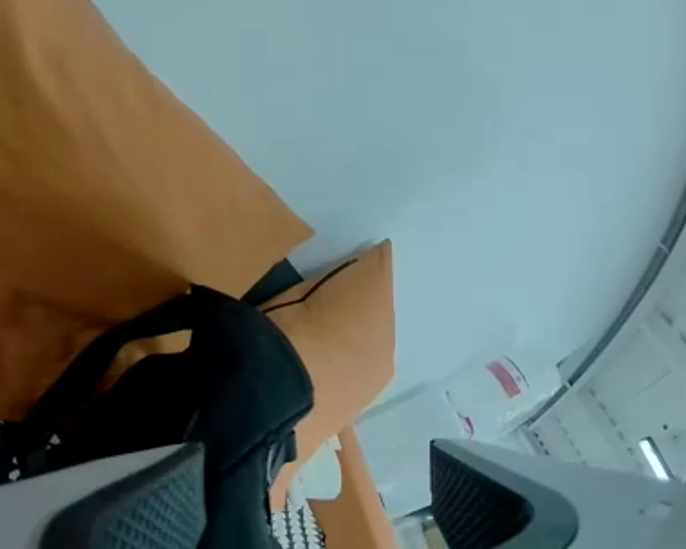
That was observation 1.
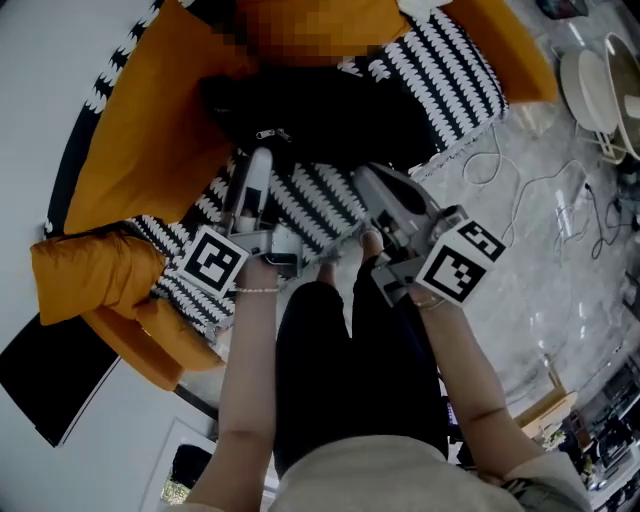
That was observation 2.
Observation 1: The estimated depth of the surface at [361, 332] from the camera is 523 mm.
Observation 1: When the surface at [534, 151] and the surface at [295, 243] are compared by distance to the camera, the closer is the surface at [295, 243].
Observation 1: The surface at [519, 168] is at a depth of 557 mm.
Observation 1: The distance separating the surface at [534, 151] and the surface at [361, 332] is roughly 561 mm.
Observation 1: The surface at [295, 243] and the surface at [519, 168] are 533 mm apart.
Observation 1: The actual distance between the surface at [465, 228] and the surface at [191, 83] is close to 596 mm.
